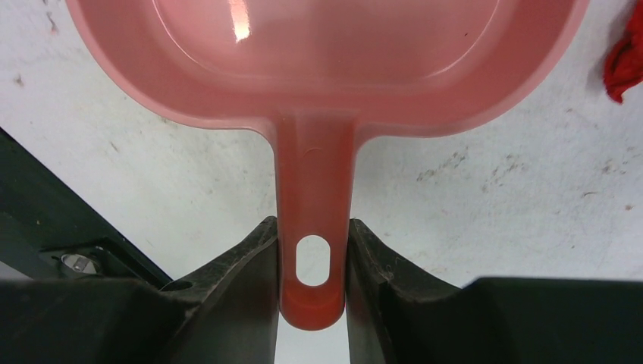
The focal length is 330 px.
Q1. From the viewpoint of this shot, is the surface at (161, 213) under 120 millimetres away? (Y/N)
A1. N

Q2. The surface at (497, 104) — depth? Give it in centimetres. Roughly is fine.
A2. Approx. 10 centimetres

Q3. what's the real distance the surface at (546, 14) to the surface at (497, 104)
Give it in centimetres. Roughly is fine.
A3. Approx. 3 centimetres

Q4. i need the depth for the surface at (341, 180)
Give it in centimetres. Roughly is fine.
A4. Approx. 11 centimetres

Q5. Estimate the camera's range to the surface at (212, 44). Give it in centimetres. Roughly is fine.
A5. Approx. 13 centimetres

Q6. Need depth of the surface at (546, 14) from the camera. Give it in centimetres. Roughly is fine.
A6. Approx. 9 centimetres

